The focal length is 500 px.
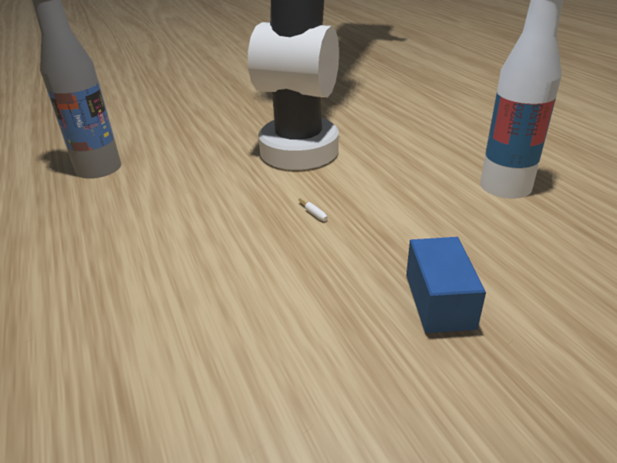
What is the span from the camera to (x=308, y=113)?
63.8 cm

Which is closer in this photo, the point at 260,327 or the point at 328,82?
the point at 260,327

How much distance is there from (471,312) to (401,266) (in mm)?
99

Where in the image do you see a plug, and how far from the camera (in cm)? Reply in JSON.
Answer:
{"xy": [314, 210], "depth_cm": 56.6}

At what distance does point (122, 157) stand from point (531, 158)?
0.531 m

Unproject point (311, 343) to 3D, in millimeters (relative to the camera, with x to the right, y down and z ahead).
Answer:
(2, 92, 419)

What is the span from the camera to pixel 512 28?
118.6 centimetres

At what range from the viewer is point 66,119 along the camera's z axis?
0.615 m

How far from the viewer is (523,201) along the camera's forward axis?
583 mm

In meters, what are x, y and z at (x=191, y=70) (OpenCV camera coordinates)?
(-0.235, -0.323, 1.015)

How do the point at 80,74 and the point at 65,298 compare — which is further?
the point at 80,74

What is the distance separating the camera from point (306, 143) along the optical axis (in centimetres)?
64.6

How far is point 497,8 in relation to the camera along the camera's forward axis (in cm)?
136.1

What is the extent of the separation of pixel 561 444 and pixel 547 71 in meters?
0.353

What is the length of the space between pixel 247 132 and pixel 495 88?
0.444 m

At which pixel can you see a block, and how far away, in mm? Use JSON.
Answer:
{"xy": [444, 285], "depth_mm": 404}

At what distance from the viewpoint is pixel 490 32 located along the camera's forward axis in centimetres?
116.5

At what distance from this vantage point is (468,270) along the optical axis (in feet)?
1.370

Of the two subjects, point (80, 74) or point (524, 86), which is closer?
point (524, 86)
